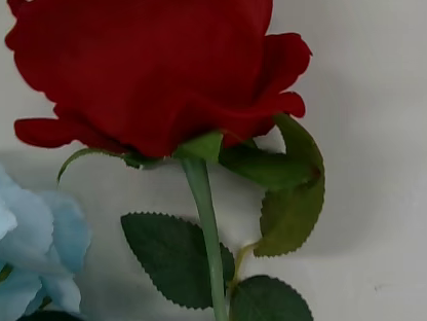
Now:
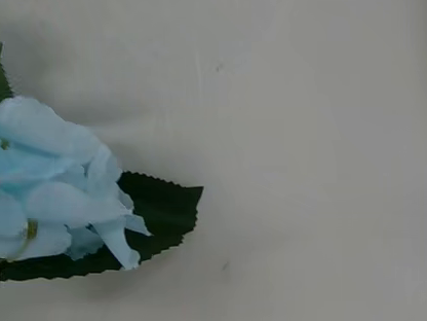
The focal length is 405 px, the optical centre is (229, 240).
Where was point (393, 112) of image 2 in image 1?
out of view
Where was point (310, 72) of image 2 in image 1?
out of view
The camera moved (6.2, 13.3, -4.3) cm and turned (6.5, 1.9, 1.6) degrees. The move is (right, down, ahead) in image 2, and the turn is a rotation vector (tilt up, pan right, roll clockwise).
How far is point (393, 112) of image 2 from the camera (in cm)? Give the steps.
In image 1: out of view, so can't triangulate
Depth ≈ 19.8 cm
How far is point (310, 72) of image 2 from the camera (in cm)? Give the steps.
In image 1: out of view, so can't triangulate
Depth ≈ 20.2 cm
